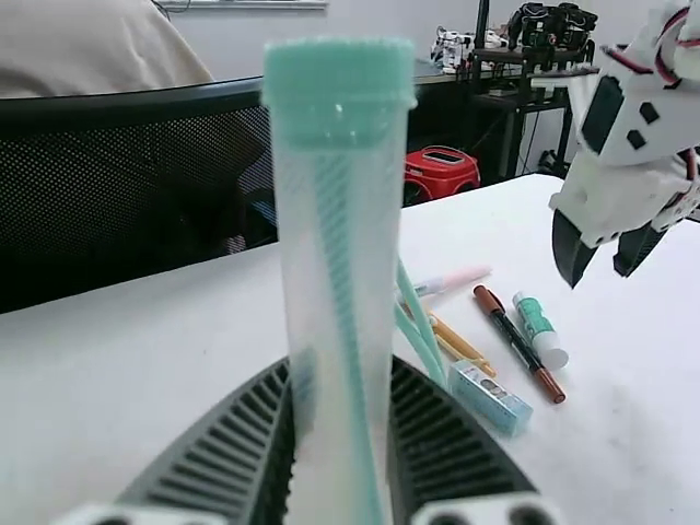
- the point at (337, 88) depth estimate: 0.085 meters
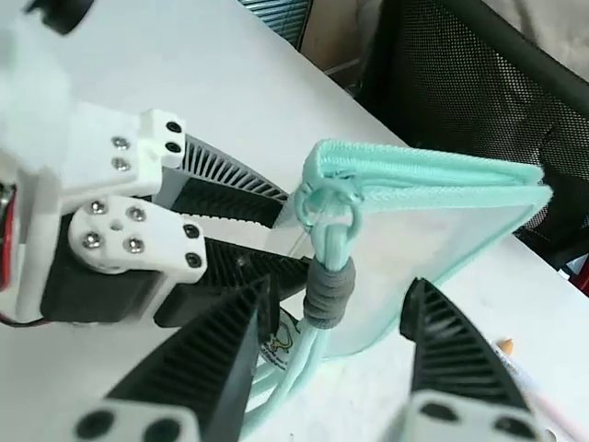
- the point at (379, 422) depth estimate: 0.317 meters
